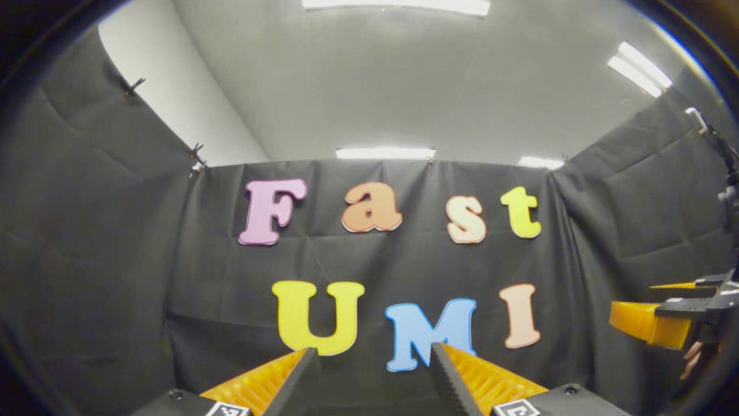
does the spot at pixel (260, 62) sit further than 1 m away from the lens
Yes
Could you estimate how far the spot at pixel (443, 248) is from the camera? Roughly is fine.
1.0 m
So how far away from us is the spot at pixel (280, 172) in this picture? Roughly is fine.
1.3 m
Which sits further from the lens, the spot at pixel (305, 109) or the spot at pixel (217, 156)?
The spot at pixel (305, 109)
Say the depth of the spot at pixel (441, 146). Roughly is fine.
3.3 m
